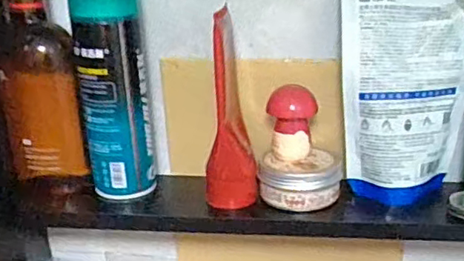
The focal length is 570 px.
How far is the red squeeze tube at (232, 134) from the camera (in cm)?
44.8
